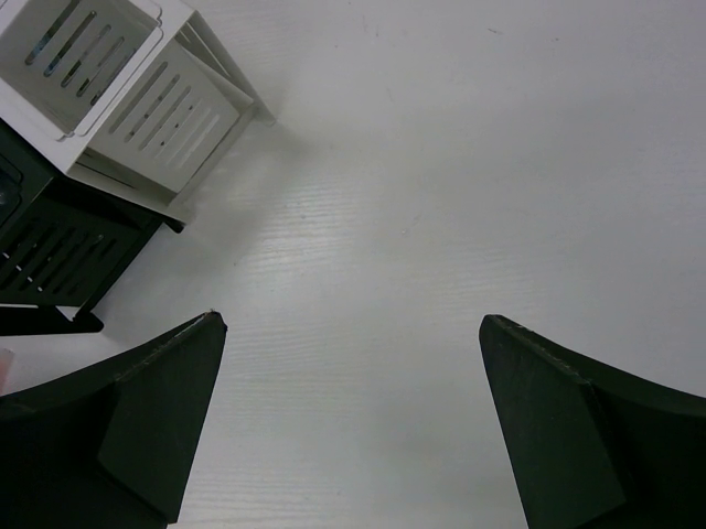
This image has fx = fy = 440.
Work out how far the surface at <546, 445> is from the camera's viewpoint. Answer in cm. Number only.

9.8

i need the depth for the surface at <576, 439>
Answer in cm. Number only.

8.4

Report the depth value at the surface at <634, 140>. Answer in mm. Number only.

303

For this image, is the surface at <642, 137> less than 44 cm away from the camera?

Yes.

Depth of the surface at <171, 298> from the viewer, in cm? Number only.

33.6

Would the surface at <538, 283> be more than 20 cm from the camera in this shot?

Yes.

